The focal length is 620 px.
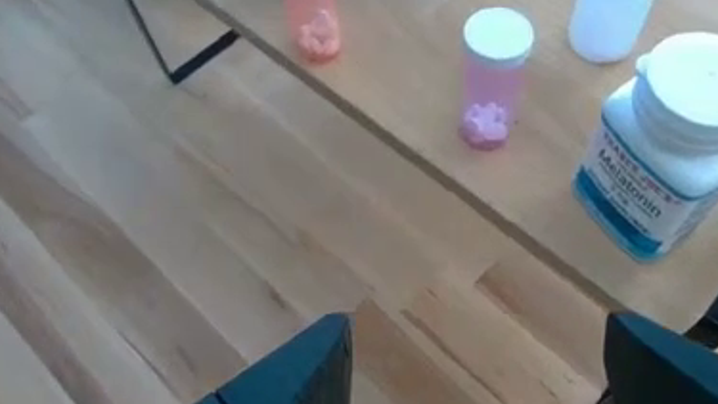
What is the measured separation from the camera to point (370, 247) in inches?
16.70

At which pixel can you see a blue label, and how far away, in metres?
(644, 198), 0.214 metres

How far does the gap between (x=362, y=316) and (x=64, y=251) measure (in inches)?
8.23

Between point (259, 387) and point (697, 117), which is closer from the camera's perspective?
point (259, 387)

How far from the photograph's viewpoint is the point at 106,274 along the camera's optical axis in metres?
0.430

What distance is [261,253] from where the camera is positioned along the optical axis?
0.429 m

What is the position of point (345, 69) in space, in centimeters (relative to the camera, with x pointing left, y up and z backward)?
(0.5, 6.4, -30.8)

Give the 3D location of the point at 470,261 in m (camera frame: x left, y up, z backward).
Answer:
(-0.076, -0.040, -0.414)

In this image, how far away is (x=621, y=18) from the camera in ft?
0.893

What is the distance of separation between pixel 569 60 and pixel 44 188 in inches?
14.63

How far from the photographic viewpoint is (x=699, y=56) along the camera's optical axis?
0.188 metres

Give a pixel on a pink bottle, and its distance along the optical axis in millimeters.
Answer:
(493, 73), 234 millimeters

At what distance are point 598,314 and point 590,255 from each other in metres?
0.162

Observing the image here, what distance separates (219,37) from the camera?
1.742 ft

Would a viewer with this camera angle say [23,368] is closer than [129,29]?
Yes

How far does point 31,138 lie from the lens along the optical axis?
1.617 feet

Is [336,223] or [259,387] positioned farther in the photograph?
[336,223]

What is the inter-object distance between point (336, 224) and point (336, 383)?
0.346 meters

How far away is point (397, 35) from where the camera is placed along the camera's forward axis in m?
0.316
